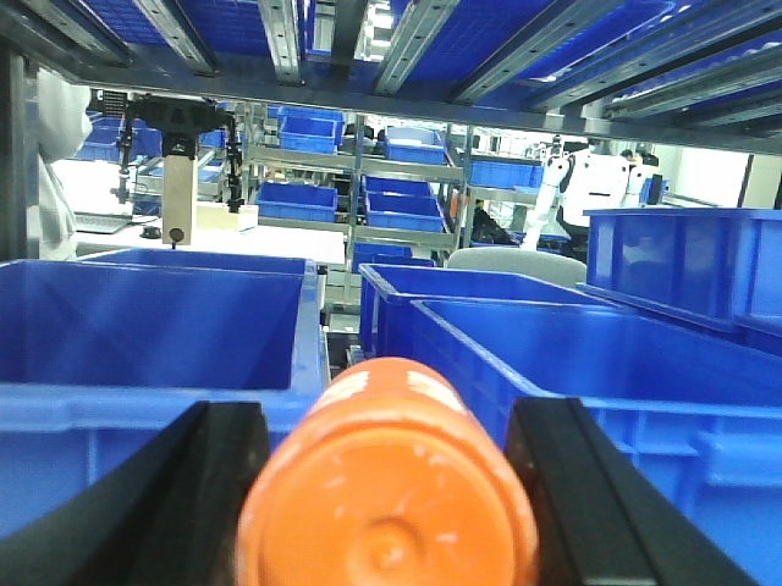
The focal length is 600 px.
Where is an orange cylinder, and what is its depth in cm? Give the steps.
Location: (389, 491)
Endpoints: (262, 471), (512, 471)
Size in pixels = 512 - 262 = 250 px
Real size ≈ 3.8 cm
Distance = focal length × real size / size in pixels = 600 × 3.8 / 250 = 9.1 cm
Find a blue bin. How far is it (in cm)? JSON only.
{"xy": [677, 375], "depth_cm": 70.0}
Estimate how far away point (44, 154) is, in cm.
124.2
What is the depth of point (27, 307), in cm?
67.0
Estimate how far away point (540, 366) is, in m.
0.77
